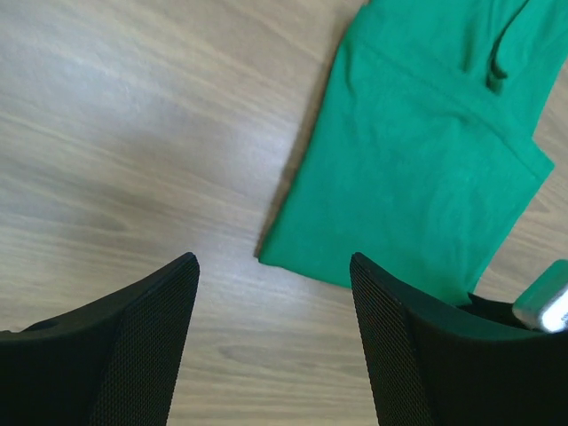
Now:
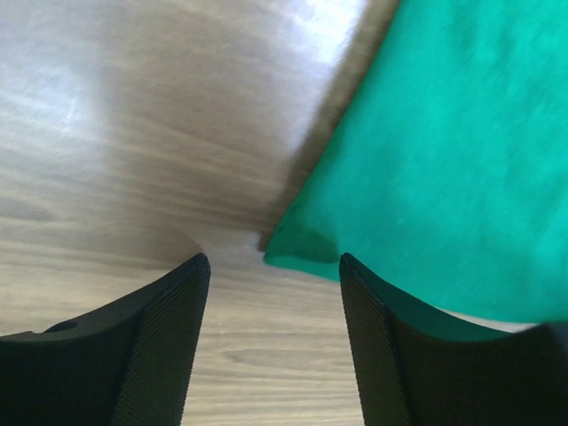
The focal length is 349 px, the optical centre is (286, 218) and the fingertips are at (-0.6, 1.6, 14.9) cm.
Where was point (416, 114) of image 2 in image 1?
[334, 168]
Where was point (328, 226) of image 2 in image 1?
[293, 238]
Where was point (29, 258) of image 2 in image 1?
[102, 258]
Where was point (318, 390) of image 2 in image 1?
[289, 394]
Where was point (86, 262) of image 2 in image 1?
[138, 262]
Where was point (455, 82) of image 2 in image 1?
[352, 151]
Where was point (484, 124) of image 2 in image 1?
[373, 173]
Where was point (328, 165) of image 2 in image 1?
[290, 202]
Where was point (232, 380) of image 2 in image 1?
[223, 377]
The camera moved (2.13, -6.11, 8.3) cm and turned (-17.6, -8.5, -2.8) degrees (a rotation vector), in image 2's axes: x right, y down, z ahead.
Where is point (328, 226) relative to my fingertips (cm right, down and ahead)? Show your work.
In image 1: (293, 238)
Lens distortion: small
Without the rotation = (293, 238) rotated by (17.6, 8.5, 2.8) degrees = (348, 130)
Shift in y = 130 - 226 = -96 px
Pixels from centre = 130 - 218 = -88 px
Depth = (focal length * move down - pixels from centre * move ahead) / shift = (349 * (-6.11) - (-88) * 8.3) / (-96) = (-2132.39 - (-730.4)) / (-96) = -1401.99 / (-96) = 14.6 cm
Right of the camera = (x - centre x) * depth / focal length = (328 - 286) * 14.6 / 349 = 1.8 cm
Down from the camera = (y - centre y) * depth / focal length = (226 - 218) * 14.6 / 349 = 0.3 cm
From the fingertips = (right, down, depth) - fingertips = (1.8, 0.3, 14.6) - (-0.6, 1.6, 14.9) = (2.4, -1.3, -0.3) cm
Between the fingers? maybe
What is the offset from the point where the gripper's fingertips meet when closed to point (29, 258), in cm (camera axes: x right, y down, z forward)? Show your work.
In image 1: (102, 258)
Lens distortion: small
Without the rotation = (102, 258) rotated by (17.6, 8.5, 2.8) degrees = (163, 143)
Shift in x = 163 - 29 = 134 px
Pixels from centre = 163 - 286 = -123 px
Depth = (focal length * move right - pixels from centre * move ahead) / shift = (349 * 2.13 - (-123) * 8.3) / 134 = (743.37 - (-1020.9)) / 134 = 1764.27 / 134 = 13.2 cm
Right of the camera: about -9.9 cm
Down from the camera: about 1.6 cm
From the fingertips = (right, down, depth) - fingertips = (-9.9, 1.6, 13.2) - (-0.6, 1.6, 14.9) = (-9.3, 0.0, -1.7) cm
Between the fingers? no
